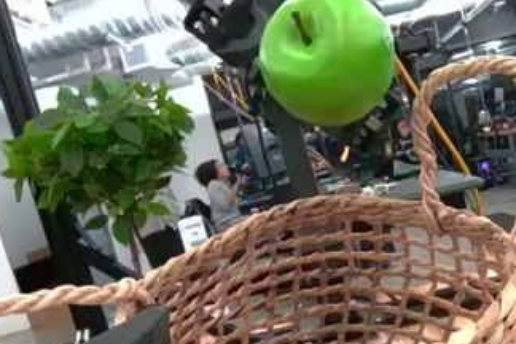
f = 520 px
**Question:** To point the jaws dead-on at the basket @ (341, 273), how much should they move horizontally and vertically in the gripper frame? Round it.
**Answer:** Right: 2 centimeters and down: 14 centimeters.

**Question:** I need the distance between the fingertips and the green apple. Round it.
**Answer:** Approximately 25 centimeters.

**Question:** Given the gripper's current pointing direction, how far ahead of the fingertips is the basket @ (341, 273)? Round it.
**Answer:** Roughly 33 centimeters.

